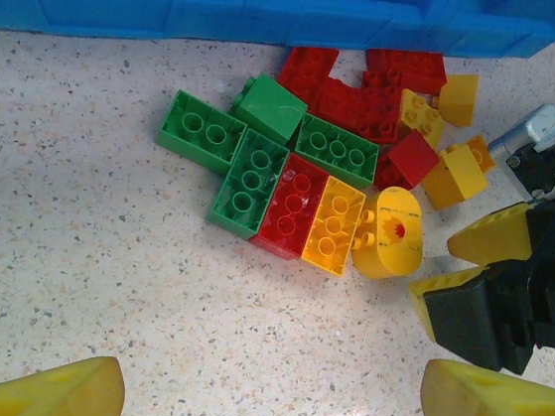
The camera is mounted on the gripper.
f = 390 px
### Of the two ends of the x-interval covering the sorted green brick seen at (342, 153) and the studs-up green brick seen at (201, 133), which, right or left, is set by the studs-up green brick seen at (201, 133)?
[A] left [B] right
[A]

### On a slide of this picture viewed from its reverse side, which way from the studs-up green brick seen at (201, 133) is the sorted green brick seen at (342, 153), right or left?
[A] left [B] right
[A]

